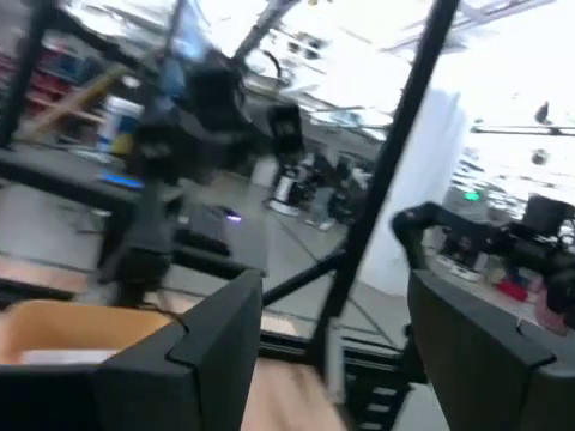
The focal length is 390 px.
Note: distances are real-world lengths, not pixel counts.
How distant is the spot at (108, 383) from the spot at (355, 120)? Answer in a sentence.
Going straight from the spot at (355, 120) to the spot at (108, 383) covers 4455 mm.
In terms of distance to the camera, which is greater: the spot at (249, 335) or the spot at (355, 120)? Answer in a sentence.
Depth comparison of the spot at (249, 335) and the spot at (355, 120): the farther is the spot at (355, 120).
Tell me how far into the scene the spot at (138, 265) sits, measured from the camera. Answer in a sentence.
From the lens, the spot at (138, 265) is about 610 mm away.
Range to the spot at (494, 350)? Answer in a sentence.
The spot at (494, 350) appears at a camera distance of 65 mm.
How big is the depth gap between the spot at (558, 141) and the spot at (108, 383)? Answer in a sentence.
Relative to the spot at (108, 383), the spot at (558, 141) is further back by 3583 mm.
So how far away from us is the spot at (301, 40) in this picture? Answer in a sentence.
The depth of the spot at (301, 40) is 4167 mm.
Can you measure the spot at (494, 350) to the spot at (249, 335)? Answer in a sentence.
Measured point to point, the spot at (494, 350) and the spot at (249, 335) are 50 mm apart.
